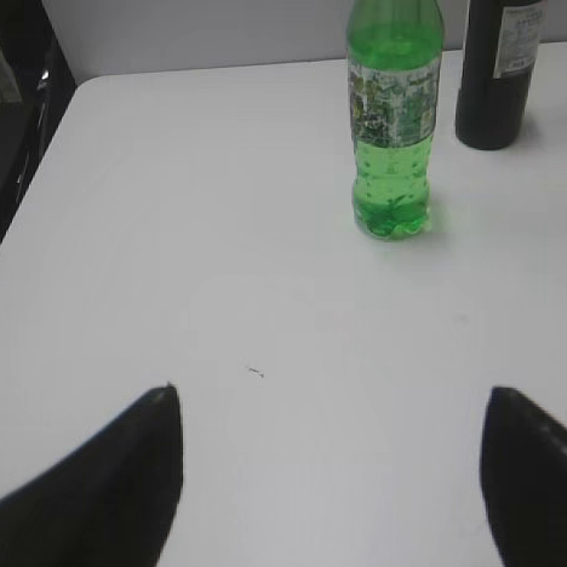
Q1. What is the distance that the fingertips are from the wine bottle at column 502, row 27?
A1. 0.425 m.

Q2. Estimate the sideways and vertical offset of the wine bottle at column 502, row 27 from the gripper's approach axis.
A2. Right: 0.135 m, up: 0.089 m.

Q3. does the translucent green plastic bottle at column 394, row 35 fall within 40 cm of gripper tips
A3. Yes.

